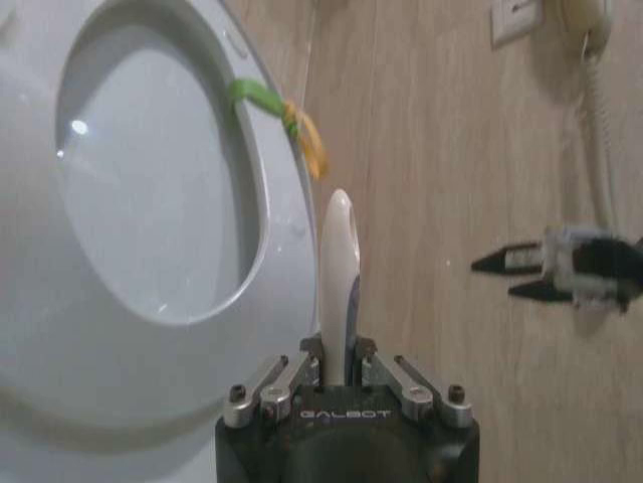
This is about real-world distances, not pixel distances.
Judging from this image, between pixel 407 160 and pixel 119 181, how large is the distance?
1.918 ft

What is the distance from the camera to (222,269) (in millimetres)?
386

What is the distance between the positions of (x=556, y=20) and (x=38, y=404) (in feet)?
2.760

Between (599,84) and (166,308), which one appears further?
(599,84)

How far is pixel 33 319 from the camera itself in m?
0.197

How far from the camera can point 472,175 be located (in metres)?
0.636

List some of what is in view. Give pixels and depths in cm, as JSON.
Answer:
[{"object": "white handle", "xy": [339, 264], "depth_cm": 17.7}]

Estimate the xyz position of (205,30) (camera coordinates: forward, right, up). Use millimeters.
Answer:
(430, -153, 214)

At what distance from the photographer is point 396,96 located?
813mm

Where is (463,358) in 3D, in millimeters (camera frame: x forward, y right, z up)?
(561, 247, -146)

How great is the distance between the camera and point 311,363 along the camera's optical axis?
161mm

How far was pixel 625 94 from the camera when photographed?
529 millimetres

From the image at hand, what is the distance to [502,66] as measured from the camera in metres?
0.657

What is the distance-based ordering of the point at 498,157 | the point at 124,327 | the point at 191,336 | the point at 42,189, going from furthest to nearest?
the point at 498,157
the point at 191,336
the point at 124,327
the point at 42,189

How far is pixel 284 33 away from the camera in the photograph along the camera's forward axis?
3.259 feet

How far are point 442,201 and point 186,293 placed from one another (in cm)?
51.2

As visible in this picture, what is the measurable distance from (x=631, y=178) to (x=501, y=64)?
28.0 centimetres

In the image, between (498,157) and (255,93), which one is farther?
(498,157)
